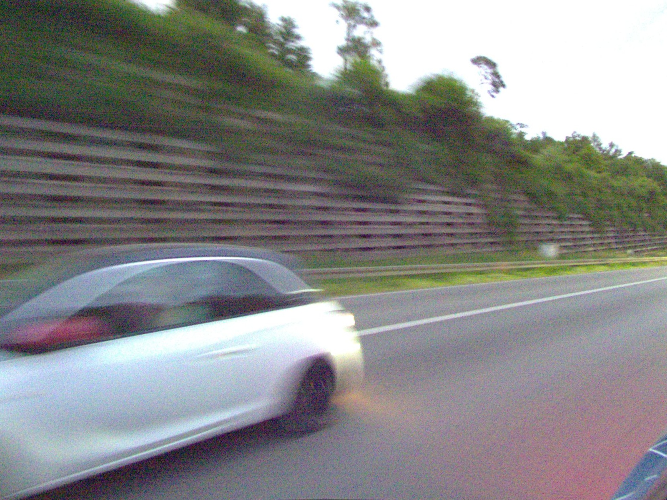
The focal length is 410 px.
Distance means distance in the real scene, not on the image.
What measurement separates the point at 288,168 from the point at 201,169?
11.8 feet

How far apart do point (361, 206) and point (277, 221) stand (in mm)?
4719

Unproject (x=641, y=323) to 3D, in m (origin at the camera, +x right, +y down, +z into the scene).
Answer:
(5.90, 1.37, 7.99)

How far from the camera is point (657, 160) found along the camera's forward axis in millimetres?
74902

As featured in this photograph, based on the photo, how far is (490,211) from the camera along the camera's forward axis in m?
27.1

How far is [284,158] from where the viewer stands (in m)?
17.1

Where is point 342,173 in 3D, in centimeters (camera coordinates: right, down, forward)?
(40, -324, 1806)

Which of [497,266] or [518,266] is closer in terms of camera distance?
[497,266]

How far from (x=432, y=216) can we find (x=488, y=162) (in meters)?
7.84

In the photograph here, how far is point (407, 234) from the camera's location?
861 inches

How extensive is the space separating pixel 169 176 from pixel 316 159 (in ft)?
21.7

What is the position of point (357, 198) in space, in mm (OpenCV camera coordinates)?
(1112, -2304, 19279)

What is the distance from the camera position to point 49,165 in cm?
1153

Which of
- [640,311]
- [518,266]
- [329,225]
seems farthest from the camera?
[518,266]

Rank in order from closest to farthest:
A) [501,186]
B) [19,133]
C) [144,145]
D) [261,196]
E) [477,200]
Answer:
[19,133] → [144,145] → [261,196] → [477,200] → [501,186]

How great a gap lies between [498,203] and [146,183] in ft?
75.8

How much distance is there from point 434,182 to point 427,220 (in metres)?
2.35

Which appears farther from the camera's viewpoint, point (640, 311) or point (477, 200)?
point (477, 200)

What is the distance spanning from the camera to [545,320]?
27.2 ft

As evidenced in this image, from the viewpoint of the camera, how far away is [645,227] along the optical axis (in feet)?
169

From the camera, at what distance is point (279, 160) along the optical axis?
55.3 feet

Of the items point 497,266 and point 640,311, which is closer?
point 640,311

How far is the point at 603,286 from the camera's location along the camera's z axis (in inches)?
614
